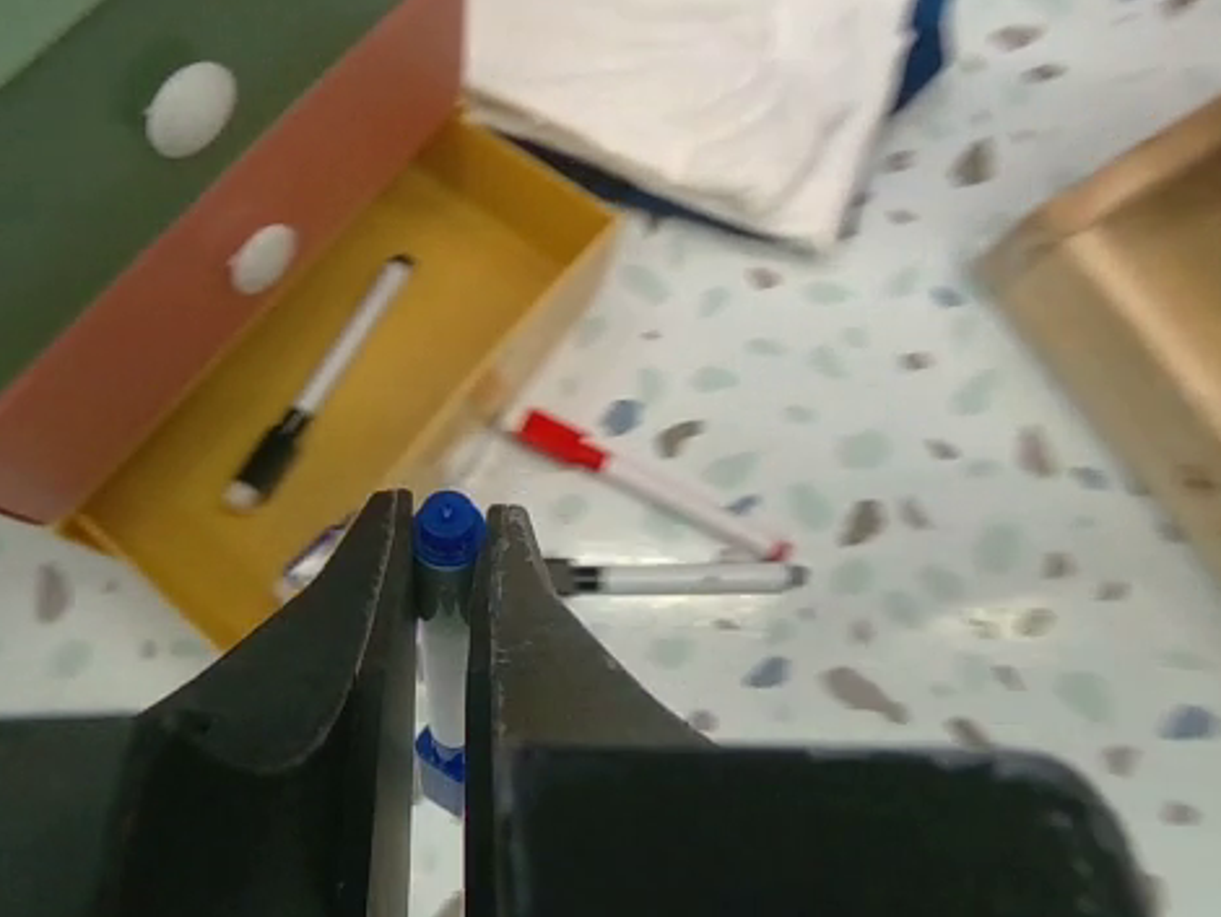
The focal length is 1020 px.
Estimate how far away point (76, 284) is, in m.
0.219
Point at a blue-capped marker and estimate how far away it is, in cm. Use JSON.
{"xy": [448, 536], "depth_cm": 12.6}
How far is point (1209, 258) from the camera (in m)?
0.401
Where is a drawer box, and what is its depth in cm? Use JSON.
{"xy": [510, 245], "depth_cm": 39.5}
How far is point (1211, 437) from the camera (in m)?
0.333
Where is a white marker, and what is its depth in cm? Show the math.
Position in the image: (263, 471)
Opposite edges: (236, 510), (405, 257)
Size in pixels = √((405 - 236)² + (510 - 257)²) = 304 px
Physical size ≈ 11.1 cm
Distance = focal length × physical size / size in pixels = 1020 × 11.1 / 304 = 37.2 cm
